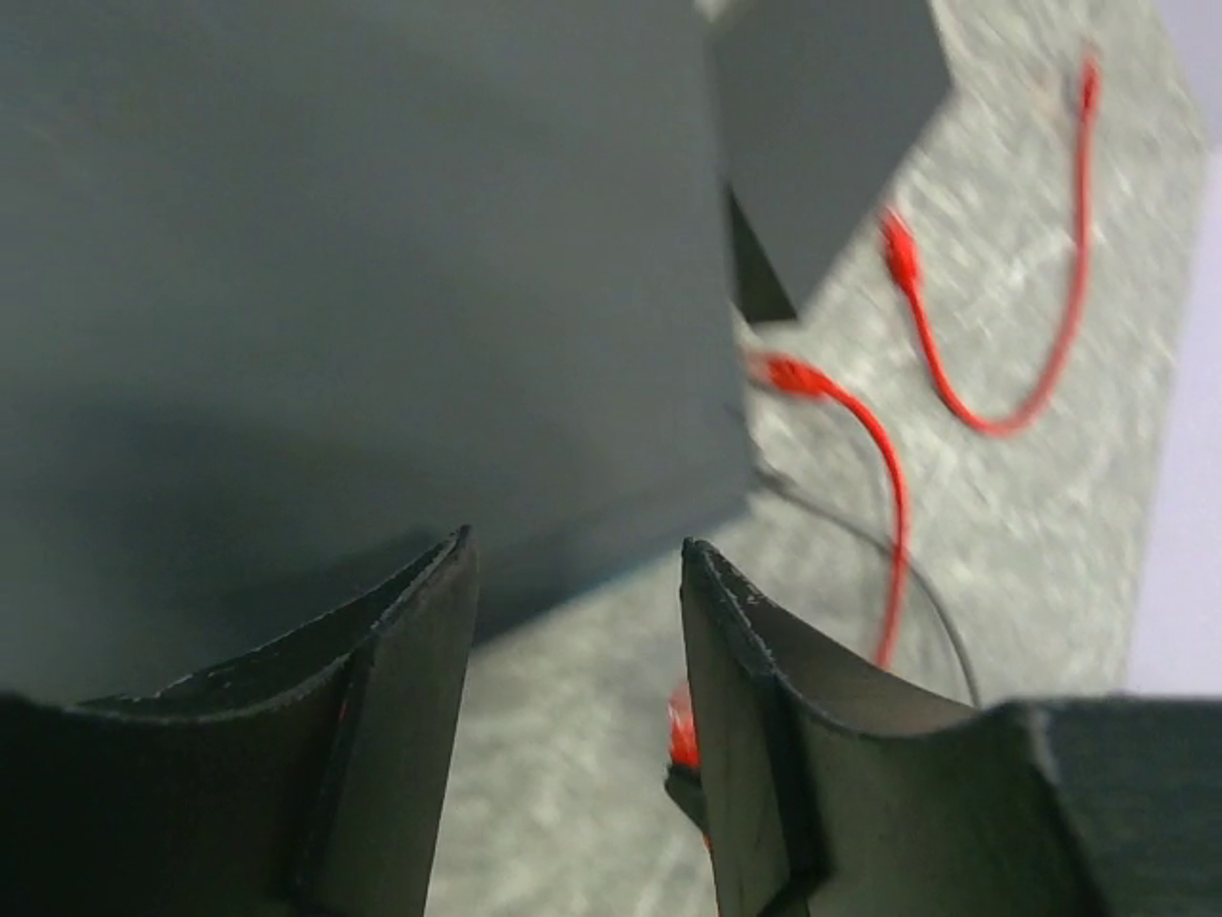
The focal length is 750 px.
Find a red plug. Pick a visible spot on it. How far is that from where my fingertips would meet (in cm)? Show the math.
Where the fingertips would meet: at (578, 552), depth ≈ 14.9 cm
Red plug: at (898, 237), depth ≈ 34.7 cm
Ahead = object depth − fingertip depth = 34.7 − 14.9 = 19.8 cm
Right of the fingertips ≈ 14.1 cm
Down from the fingertips ≈ -12.3 cm
Total distance = √(ahead² + right² + down²) = √(19.8² + 14.1² + (-12.3)²) = 27.2 cm
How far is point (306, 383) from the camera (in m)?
0.147
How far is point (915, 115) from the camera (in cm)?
31.4
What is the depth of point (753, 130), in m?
0.250
